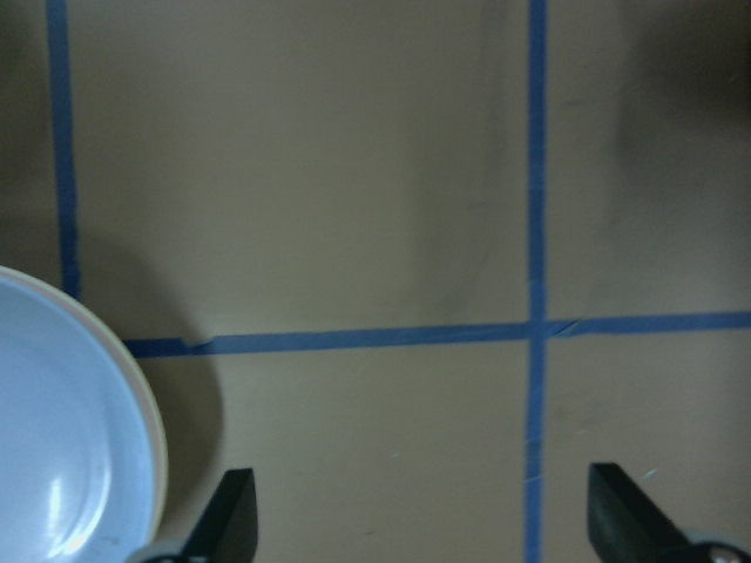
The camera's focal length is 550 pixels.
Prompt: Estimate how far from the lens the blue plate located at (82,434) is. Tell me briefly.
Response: Maybe 11.1 inches.

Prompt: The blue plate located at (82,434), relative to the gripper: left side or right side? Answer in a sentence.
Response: The answer is left.

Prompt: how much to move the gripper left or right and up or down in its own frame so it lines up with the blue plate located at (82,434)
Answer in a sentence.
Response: The gripper should go 6.5 inches to the left and 1.4 inches down.

